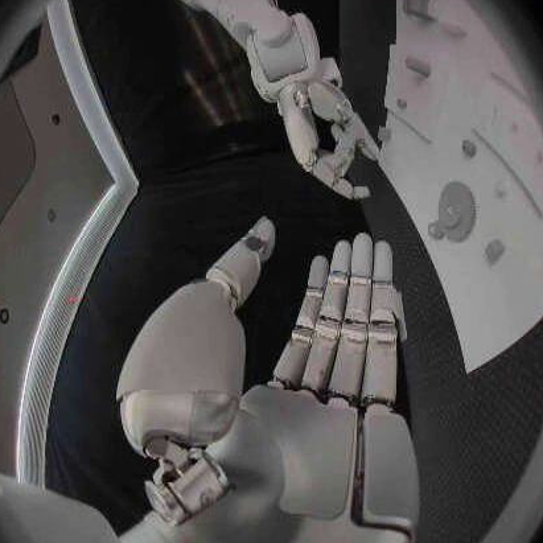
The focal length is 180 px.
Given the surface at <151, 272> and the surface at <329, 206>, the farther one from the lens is the surface at <329, 206>.
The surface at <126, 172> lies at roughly 1.118 m from the camera.
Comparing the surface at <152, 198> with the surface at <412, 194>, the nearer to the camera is the surface at <412, 194>.
